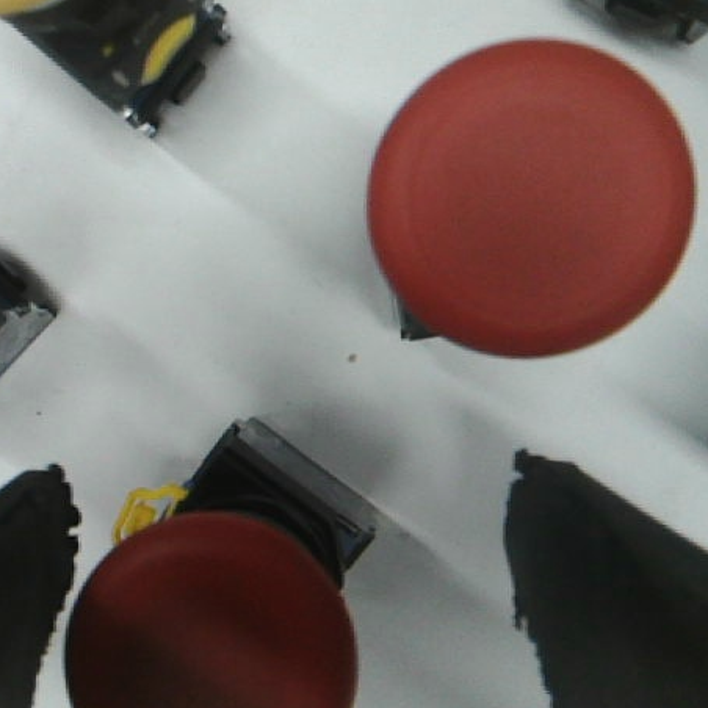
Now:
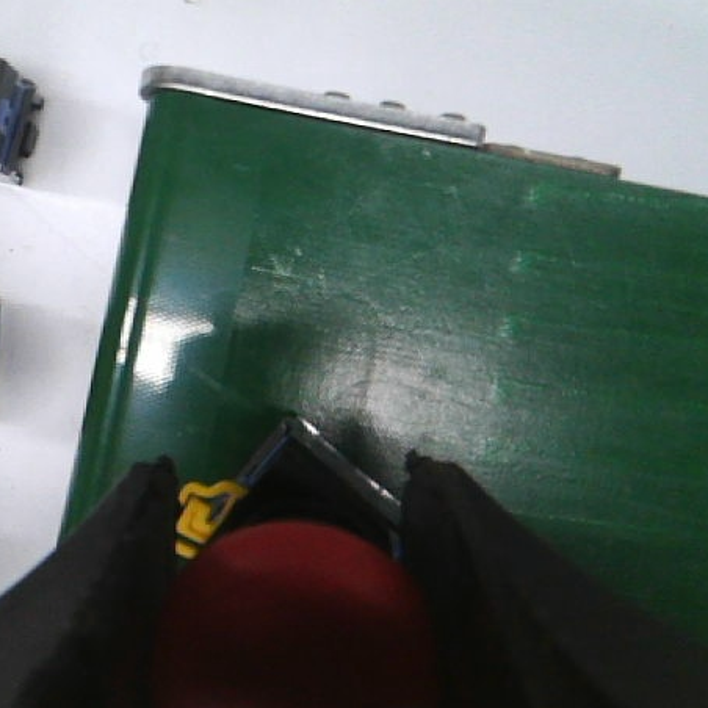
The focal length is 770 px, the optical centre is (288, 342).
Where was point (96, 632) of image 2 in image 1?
on the gripper
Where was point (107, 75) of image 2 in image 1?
out of view
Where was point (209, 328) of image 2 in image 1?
out of view
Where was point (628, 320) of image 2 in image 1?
out of view
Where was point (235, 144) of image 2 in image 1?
out of view
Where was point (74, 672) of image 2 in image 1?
on the gripper
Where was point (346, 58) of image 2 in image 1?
out of view
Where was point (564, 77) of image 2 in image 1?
out of view
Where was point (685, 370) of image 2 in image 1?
out of view
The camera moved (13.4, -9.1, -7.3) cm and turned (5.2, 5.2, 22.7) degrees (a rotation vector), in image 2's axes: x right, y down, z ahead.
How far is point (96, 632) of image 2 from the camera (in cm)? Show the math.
Match in image 1: it moves with the camera, so can't triangulate
Depth: about 7.0 cm
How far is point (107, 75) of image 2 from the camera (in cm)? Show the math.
Match in image 1: out of view, so can't triangulate
Depth: about 25.0 cm
